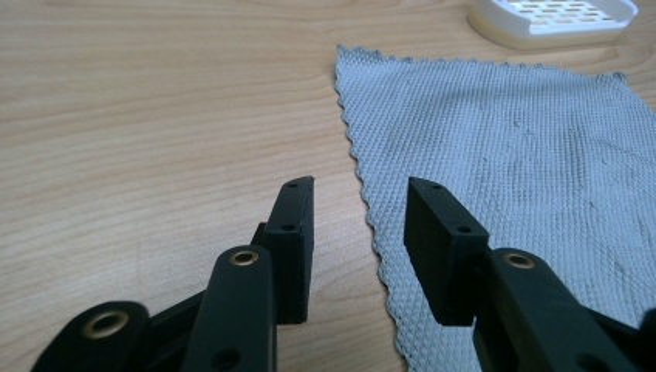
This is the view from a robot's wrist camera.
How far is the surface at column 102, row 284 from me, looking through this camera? approximately 12.0 cm
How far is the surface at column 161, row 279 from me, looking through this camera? approximately 12.4 cm
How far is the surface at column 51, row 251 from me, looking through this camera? approximately 12.3 cm
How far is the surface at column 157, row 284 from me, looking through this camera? approximately 12.3 cm
